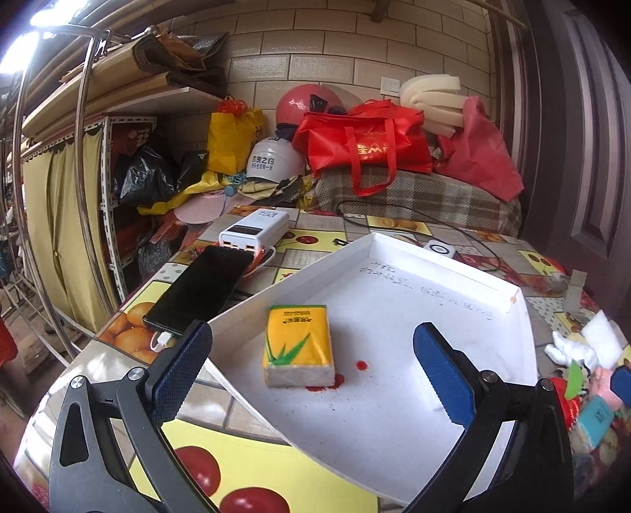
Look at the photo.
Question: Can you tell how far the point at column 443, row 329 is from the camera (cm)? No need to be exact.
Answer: The point at column 443, row 329 sits about 23 centimeters away.

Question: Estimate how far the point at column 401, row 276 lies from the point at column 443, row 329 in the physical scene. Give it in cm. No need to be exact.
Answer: Around 11 centimeters.

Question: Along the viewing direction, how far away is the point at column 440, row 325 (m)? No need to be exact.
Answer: I'd estimate 0.24 meters.

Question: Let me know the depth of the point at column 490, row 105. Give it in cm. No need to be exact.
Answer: Roughly 73 centimeters.

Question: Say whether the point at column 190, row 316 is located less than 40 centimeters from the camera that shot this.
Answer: Yes

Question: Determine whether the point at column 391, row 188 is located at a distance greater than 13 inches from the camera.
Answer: Yes

